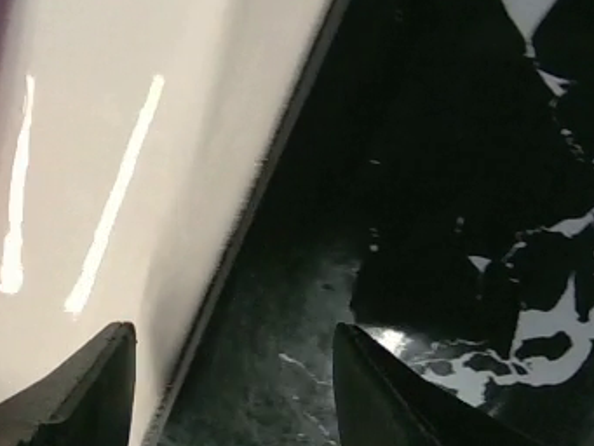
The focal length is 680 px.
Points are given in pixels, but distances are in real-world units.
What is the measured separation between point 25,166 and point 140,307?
4.5cm

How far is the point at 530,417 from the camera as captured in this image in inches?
6.08

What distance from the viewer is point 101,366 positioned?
0.369ft

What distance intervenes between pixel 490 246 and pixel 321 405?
5.9 centimetres

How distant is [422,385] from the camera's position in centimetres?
10.7

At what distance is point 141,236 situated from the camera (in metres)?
0.162

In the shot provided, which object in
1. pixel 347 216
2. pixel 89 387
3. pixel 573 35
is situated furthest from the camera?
pixel 347 216

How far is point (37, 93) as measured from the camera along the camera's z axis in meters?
0.154

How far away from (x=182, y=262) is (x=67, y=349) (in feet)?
0.148

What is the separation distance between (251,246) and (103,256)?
3.7 centimetres

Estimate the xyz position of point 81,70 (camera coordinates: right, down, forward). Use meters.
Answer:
(-0.048, -0.034, 0.150)

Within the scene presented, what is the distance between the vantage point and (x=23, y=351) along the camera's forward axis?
0.602ft

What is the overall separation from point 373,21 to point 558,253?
5.9 cm

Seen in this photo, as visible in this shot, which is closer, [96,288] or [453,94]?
[453,94]

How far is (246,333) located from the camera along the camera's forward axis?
0.170 metres

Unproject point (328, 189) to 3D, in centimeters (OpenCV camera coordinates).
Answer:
(0.7, -0.7, 15.1)

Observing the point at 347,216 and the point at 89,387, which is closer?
the point at 89,387

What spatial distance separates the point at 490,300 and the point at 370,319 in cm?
2.7

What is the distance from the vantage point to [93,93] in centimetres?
15.1

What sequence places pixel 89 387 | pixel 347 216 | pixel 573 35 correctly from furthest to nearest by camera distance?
pixel 347 216
pixel 573 35
pixel 89 387

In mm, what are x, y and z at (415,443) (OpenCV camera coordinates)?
(14, 27, 84)

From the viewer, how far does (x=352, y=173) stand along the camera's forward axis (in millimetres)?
148
